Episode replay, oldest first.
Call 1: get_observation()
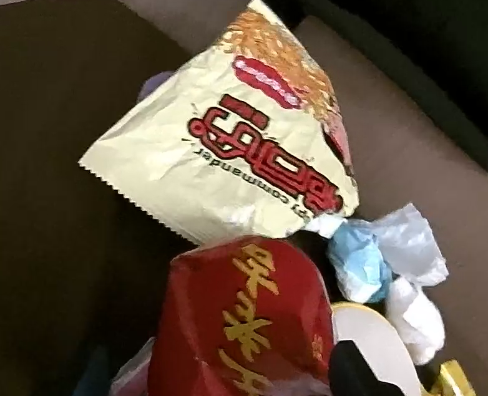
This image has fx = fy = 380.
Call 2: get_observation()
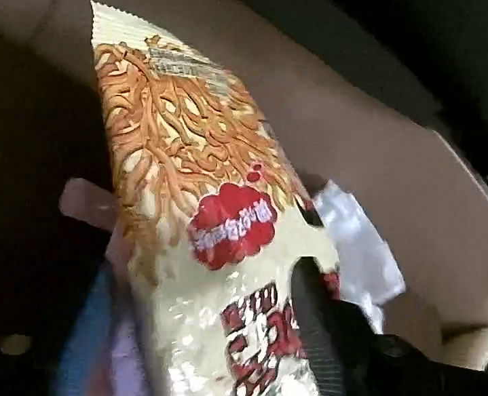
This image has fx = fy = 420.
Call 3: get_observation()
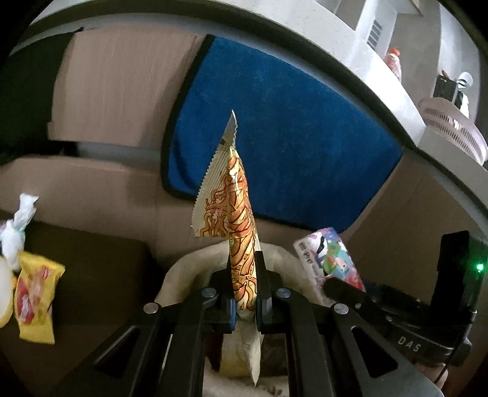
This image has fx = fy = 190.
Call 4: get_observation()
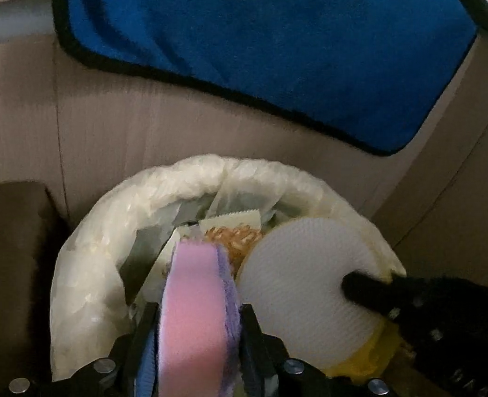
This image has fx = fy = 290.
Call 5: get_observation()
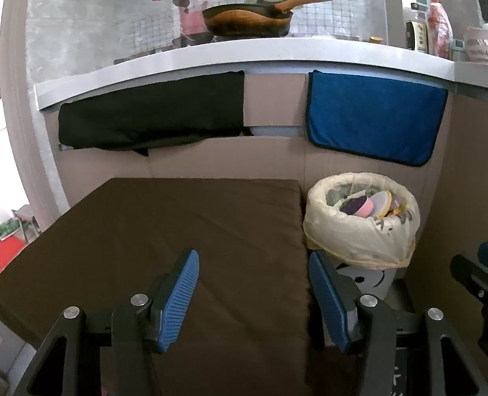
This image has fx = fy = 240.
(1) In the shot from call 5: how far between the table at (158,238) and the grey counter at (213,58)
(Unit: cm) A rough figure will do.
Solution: Approx. 40 centimeters
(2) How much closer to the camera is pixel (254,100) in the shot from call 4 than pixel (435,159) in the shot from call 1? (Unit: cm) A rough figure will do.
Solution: 7 centimeters
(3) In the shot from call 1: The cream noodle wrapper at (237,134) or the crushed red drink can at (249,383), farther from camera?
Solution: The cream noodle wrapper
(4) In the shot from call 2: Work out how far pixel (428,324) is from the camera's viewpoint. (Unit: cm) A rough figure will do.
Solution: Approx. 35 centimeters
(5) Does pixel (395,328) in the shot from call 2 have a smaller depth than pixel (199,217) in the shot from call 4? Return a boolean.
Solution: False
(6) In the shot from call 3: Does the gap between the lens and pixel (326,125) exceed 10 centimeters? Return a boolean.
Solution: True
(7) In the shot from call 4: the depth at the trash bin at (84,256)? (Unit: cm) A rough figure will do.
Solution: Approx. 14 centimeters
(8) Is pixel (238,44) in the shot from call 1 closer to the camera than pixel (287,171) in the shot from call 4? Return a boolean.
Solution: True
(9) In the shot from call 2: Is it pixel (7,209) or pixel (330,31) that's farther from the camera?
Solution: Pixel (330,31)
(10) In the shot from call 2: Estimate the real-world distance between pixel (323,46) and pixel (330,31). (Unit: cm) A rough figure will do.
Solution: Approx. 1 centimeter
